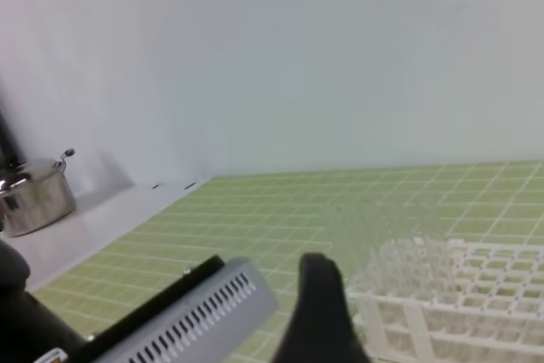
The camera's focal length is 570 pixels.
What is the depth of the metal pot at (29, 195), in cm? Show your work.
True span ≈ 17.9 cm
Edges: (25, 163), (45, 226)
Apparent span = sqrt((45 - 25)^2 + (226 - 163)^2) = 66 px
Depth = focal length * true span / apparent span = 570 * 17.9 / 66 = 154.6 cm
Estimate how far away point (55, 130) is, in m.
1.714
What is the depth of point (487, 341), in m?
0.456
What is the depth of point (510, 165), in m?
0.809
